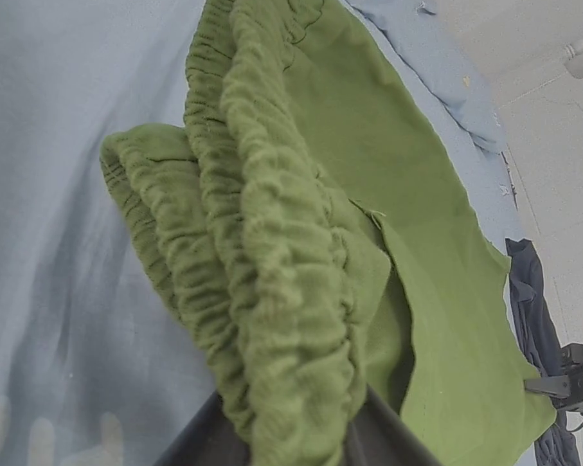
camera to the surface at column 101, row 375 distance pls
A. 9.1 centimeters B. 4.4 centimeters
A
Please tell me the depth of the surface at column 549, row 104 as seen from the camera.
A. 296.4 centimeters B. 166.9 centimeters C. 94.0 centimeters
C
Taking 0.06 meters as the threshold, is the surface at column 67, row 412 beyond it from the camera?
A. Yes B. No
A
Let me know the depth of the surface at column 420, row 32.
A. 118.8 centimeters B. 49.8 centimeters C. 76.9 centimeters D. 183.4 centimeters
B
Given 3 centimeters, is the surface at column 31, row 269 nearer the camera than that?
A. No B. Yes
A
